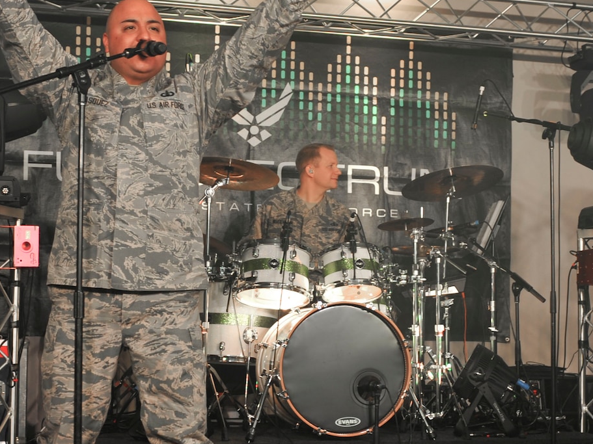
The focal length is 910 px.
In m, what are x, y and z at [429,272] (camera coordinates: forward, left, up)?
(6.23, -0.91, -0.35)

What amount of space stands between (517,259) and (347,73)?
6.69ft

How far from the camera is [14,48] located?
10.2 ft

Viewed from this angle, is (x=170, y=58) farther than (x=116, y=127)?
Yes

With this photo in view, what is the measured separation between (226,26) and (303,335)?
327cm

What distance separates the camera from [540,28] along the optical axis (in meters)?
7.76

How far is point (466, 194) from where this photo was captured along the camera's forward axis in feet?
20.2

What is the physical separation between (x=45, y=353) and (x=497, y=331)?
3.78m

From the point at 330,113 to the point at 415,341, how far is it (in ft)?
7.78

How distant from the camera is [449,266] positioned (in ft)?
21.8

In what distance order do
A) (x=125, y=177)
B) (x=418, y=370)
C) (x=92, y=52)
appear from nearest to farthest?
(x=125, y=177) < (x=418, y=370) < (x=92, y=52)

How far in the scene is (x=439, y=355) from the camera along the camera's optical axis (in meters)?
5.23

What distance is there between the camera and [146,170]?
3085 mm

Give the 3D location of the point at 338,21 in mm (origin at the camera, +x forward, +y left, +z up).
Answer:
(6824, -310, 1485)

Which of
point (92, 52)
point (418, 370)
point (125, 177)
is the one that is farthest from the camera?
point (92, 52)

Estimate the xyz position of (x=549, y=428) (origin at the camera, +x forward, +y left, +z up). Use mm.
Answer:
(5040, -1426, -1162)

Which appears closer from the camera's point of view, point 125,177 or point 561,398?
point 125,177

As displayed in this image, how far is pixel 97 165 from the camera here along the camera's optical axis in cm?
309

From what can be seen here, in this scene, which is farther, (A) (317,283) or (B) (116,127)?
(A) (317,283)

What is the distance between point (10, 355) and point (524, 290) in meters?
4.20

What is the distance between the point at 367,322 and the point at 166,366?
5.78 feet

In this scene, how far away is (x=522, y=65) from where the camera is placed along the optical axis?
7619mm

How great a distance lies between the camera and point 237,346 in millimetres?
5407
